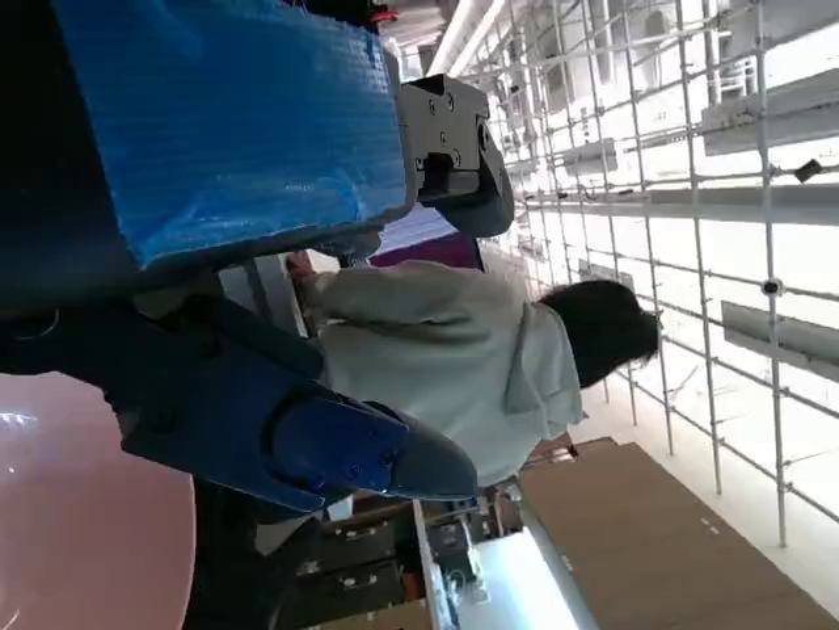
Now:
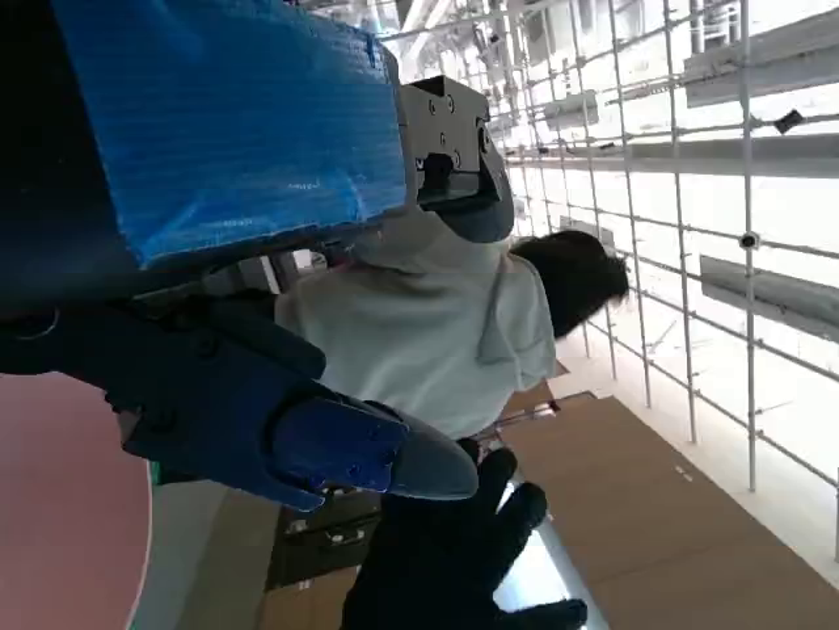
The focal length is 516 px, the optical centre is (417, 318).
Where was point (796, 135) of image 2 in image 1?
[816, 184]
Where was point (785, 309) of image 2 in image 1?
[811, 356]
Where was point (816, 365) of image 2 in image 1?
out of view
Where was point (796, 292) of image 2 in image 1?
[822, 339]
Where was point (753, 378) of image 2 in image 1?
[779, 428]
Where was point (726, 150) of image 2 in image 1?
[746, 197]
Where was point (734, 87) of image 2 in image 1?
[752, 137]
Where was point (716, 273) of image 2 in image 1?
[738, 319]
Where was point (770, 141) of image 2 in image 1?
[790, 189]
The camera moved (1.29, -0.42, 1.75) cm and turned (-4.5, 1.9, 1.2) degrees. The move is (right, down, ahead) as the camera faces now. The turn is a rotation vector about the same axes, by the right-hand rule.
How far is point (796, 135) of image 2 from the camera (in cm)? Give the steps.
Match in image 1: (816, 184)
Lens distortion: small
Corrected for the turn = (816, 184) rotated by (4.5, -1.9, -1.2) degrees = (795, 135)
Disparity in x = 795 − 796 = -1 px, too small to triangulate
Depth ≈ 260.4 cm
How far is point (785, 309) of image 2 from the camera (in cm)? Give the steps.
Match in image 1: (811, 356)
Lens distortion: small
Corrected for the turn = (811, 356) rotated by (4.5, -1.9, -1.2) degrees = (784, 307)
Disparity in y = 307 − 309 = -2 px, too small to triangulate
Depth ≈ 302.0 cm
